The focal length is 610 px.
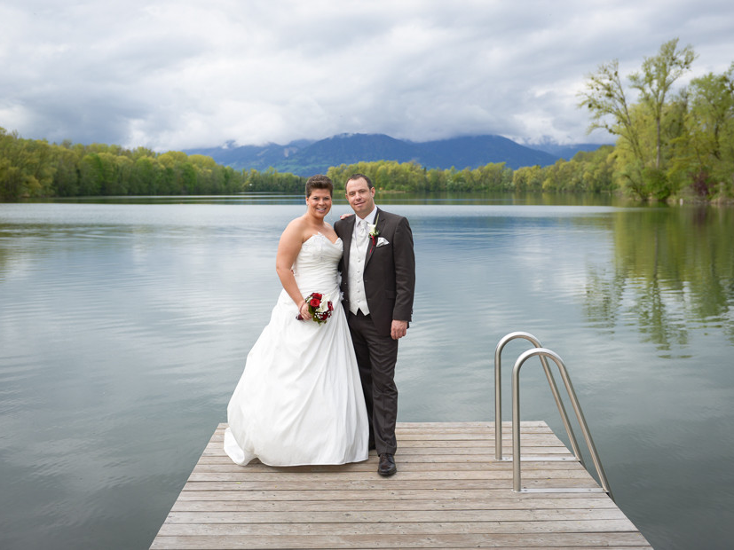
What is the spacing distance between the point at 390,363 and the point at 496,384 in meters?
0.83

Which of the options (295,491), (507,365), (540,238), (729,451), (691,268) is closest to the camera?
(295,491)

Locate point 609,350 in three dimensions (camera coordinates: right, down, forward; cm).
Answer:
(402, 126, 1007)

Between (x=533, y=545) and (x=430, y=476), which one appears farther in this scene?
(x=430, y=476)

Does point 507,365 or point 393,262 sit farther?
point 507,365

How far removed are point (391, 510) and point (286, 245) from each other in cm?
202

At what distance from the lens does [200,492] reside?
4191mm

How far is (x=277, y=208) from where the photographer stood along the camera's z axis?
2675 inches

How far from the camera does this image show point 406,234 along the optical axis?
4586 mm

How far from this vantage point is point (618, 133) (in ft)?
199

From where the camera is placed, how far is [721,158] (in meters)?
50.6

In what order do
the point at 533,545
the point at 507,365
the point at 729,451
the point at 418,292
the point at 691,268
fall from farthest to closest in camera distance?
the point at 691,268 > the point at 418,292 > the point at 507,365 > the point at 729,451 > the point at 533,545

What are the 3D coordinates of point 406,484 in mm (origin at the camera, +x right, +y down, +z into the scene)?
(273, 1470, 4270)

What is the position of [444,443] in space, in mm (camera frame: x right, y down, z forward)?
(644, 1410, 5082)

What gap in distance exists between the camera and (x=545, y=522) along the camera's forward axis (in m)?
3.77

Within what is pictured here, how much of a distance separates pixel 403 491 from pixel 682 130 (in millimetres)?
62880

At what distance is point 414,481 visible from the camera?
4328 mm

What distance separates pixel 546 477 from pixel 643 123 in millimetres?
64501

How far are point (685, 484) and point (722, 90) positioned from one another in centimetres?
5362

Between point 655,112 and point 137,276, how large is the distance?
5377cm

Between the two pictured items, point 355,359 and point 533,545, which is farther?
point 355,359

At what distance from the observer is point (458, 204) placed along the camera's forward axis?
7455 cm

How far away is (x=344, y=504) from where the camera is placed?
13.1 feet
